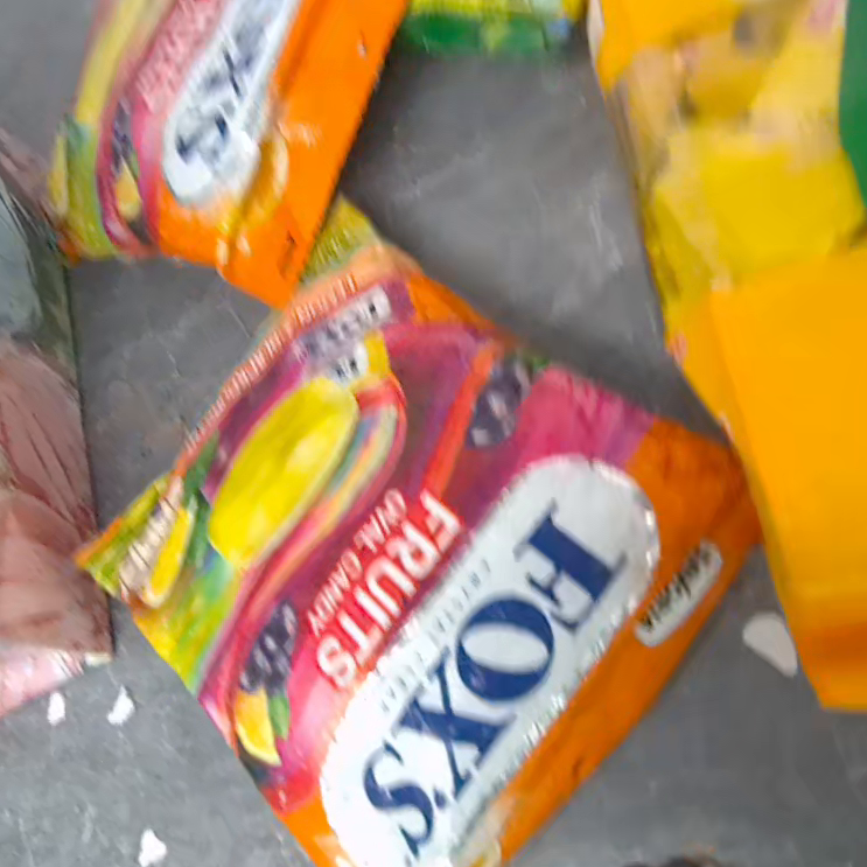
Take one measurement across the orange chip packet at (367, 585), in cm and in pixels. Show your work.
Actual size ≈ 13.5 cm
Opposite edges: (184, 448), (601, 760)
Size in pixels = √((601 − 184)² + (760 − 448)²) = 521 px
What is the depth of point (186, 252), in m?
0.24
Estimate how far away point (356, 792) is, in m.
0.17
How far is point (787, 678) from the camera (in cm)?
16.9
